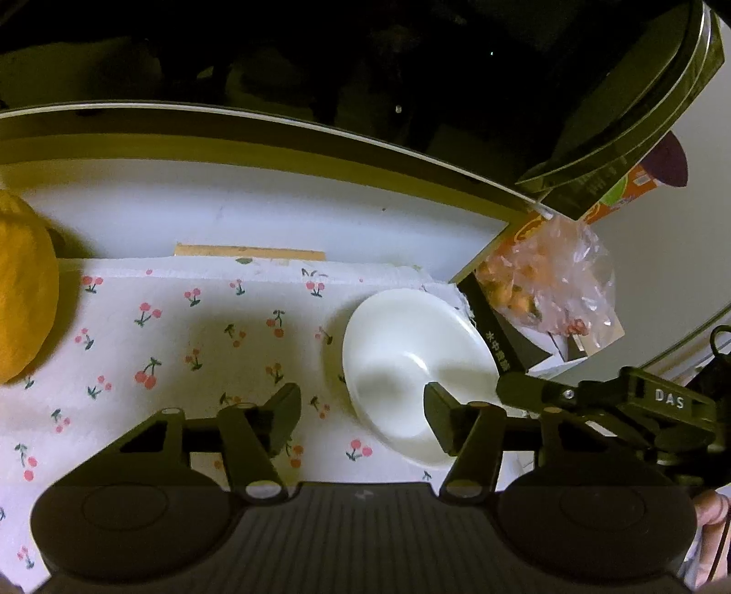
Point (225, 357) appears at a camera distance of 18.1 cm.
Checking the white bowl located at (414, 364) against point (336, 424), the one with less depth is point (336, 424).
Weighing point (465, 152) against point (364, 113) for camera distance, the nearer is point (364, 113).
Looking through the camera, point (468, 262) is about 36.2 cm away.
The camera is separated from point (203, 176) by 17.3 cm.
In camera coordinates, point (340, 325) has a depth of 23.1 cm.
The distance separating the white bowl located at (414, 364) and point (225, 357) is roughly 12.4 cm.
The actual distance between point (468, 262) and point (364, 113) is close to 26.8 cm.
